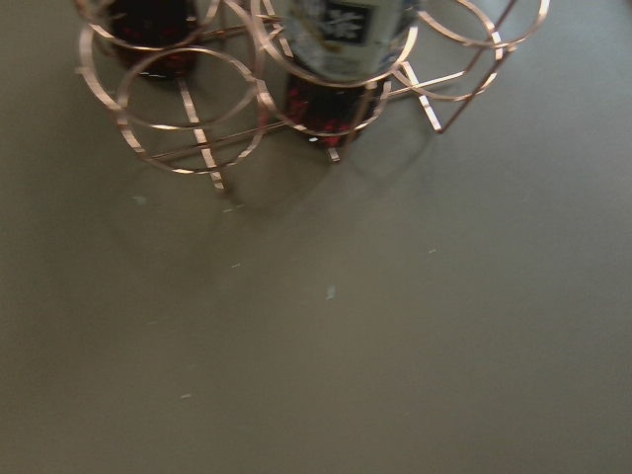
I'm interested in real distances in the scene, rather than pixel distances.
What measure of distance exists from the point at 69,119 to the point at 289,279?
20.0 centimetres

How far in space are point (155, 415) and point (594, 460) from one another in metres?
0.306

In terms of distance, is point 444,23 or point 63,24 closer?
point 63,24

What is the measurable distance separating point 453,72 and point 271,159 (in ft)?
0.562

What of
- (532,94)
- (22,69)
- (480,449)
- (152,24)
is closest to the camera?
(152,24)

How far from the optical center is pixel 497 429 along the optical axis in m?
0.321

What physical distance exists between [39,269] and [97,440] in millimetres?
120

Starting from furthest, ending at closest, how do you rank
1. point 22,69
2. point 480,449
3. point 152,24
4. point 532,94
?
point 532,94, point 22,69, point 480,449, point 152,24

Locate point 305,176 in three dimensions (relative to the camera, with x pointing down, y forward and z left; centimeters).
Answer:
(-4.8, 34.7, 0.8)

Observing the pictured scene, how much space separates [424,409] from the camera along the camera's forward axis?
31.9 centimetres

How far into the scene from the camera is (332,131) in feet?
1.058

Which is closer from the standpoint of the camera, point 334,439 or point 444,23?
point 334,439

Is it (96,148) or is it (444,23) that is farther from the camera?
(444,23)

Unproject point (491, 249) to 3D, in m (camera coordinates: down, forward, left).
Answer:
(0.007, 0.350, -0.133)

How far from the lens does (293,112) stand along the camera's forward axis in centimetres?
31.6

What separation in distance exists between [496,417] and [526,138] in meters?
0.219

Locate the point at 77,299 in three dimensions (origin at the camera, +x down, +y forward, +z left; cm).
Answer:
(4.0, 30.9, 16.1)

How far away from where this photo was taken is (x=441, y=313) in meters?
0.335

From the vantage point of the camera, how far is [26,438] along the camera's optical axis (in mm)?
288

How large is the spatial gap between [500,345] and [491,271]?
0.055 metres

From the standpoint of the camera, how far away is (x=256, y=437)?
0.303 meters

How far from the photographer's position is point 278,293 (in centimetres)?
32.5

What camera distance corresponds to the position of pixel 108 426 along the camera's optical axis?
0.968ft
